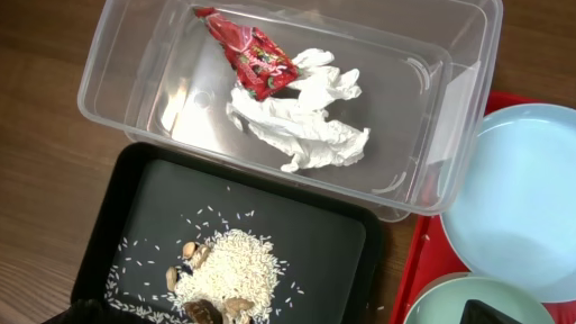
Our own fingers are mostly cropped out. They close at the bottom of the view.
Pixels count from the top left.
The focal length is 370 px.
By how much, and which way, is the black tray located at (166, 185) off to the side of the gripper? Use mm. From here, 128 mm to the left.
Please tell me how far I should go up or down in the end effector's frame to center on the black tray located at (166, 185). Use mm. Shift 96 mm down.
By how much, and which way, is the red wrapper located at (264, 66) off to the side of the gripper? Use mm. From here, 22 mm to the left.
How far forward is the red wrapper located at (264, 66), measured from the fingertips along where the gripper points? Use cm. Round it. The red wrapper located at (264, 66): 31 cm.
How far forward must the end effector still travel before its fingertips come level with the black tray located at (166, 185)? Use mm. About 284 mm along the axis.
